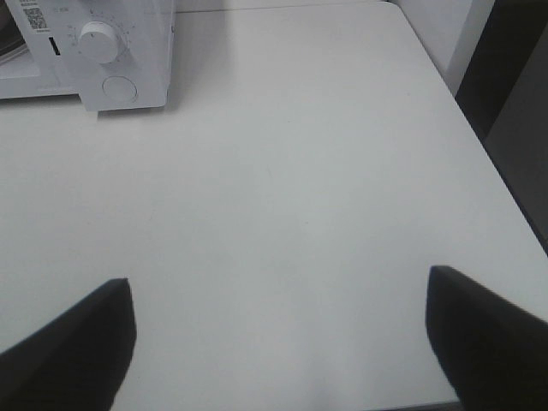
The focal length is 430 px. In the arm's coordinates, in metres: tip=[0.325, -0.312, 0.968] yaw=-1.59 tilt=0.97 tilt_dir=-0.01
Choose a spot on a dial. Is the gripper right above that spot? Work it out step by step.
Dial: at (101, 43)
Spot straight below the gripper: below the image
Gap right in the image ≈ -0.162 m
Gap up in the image ≈ 0.313 m
Image right, in the arm's axes = (cos(yaw), sin(yaw)) = (cos(-1.59), sin(-1.59)) = (-0.019, -1.000)
Image up, in the arm's axes = (-sin(yaw), cos(yaw)) = (1.000, -0.019)
Move = gap right × image right + gap up × image up = -0.162 × (-0.019, -1.000) + 0.313 × (1.000, -0.019) = (0.316, 0.156) m
Target = tip + move = (0.325, -0.312) + (0.316, 0.156) = (0.641, -0.156) m
Distance to move = √(0.316² + 0.156²) = 0.352 m
Lined up (within 0.02 m)? 0.352 ≥ 0.02, so no
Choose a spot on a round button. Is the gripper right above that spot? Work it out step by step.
Round button: at (118, 87)
Spot straight below the gripper: below the image
Gap right in the image ≈ -0.166 m
Gap up in the image ≈ 0.324 m
Image right, in the arm's axes = (cos(yaw), sin(yaw)) = (cos(-1.59), sin(-1.59)) = (-0.019, -1.000)
Image up, in the arm's axes = (-sin(yaw), cos(yaw)) = (1.000, -0.019)
Move = gap right × image right + gap up × image up = -0.166 × (-0.019, -1.000) + 0.324 × (1.000, -0.019) = (0.327, 0.160) m
Target = tip + move = (0.325, -0.312) + (0.327, 0.160) = (0.652, -0.152) m
Distance to move = √(0.327² + 0.160²) = 0.364 m
Lined up (within 0.02 m)? 0.364 ≥ 0.02, so no
